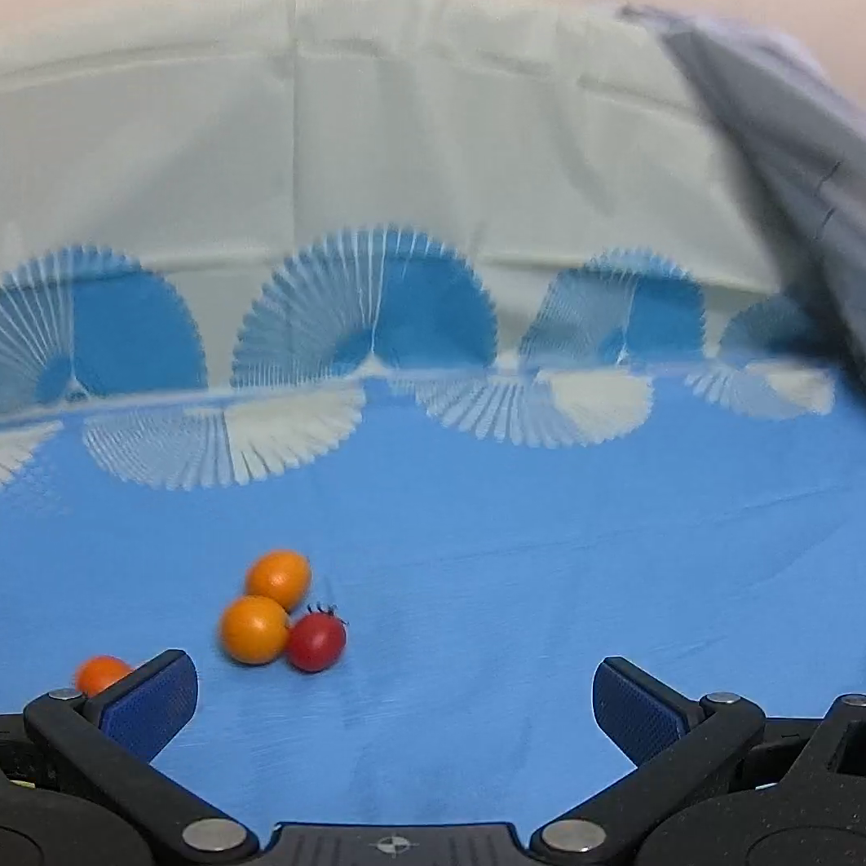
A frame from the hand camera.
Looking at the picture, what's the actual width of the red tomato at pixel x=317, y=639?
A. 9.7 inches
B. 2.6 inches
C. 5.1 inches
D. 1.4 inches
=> D. 1.4 inches
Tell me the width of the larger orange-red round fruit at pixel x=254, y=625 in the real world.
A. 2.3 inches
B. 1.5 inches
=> B. 1.5 inches
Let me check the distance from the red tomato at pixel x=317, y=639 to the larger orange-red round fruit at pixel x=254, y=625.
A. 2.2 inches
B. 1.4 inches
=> B. 1.4 inches
